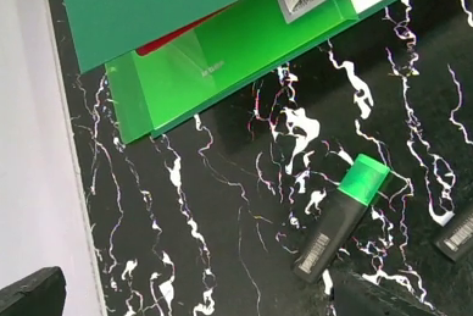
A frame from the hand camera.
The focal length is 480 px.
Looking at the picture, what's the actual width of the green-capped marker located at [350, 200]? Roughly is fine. about 1 in
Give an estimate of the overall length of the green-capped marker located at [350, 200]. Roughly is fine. about 4 in
